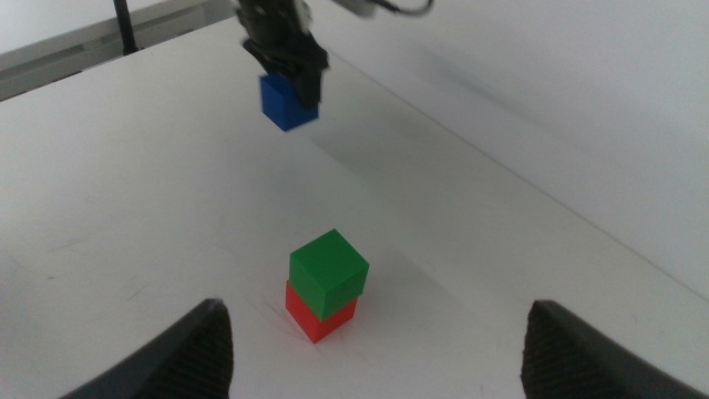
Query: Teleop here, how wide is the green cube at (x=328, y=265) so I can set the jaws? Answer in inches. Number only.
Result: 2.6
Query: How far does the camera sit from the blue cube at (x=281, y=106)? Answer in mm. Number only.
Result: 556
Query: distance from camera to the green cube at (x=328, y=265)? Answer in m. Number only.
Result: 0.425
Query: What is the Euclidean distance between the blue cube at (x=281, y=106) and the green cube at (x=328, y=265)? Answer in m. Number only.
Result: 0.214
